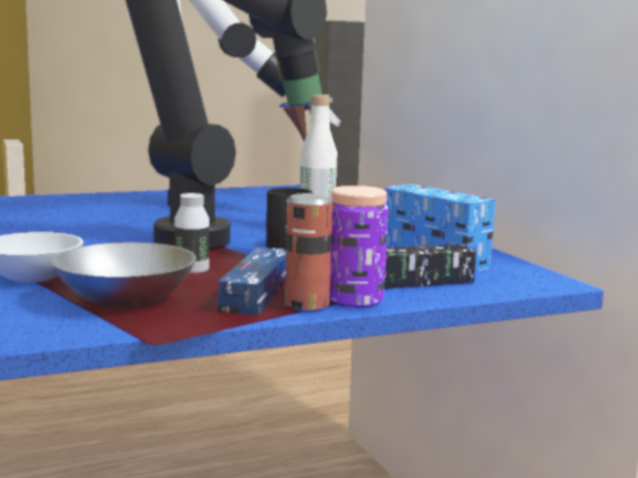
### From the camera, how far is the bowl at [124, 264]?
a) 27.6 inches
b) 43.2 inches
b

### From the camera, how far is the box at [440, 219]?
a) 30.3 inches
b) 48.4 inches
b

### From the camera, how far is the bottle at [192, 230]?
a) 29.8 inches
b) 45.4 inches
b

### From the camera, how far is pixel [163, 264]?
a) 43.0 inches
b) 73.1 inches
a

### From the camera, how far is the can at [308, 253]?
a) 20.5 inches
b) 73.9 inches
c) 38.9 inches
c

### From the camera, how far is pixel [103, 264]?
a) 25.2 inches
b) 42.8 inches
c) 14.8 inches
b

### Please tell me the depth of pixel [372, 122] as seen from the camera.
a) 76.3 inches
b) 136.8 inches
c) 245.3 inches
d) 42.6 inches
a

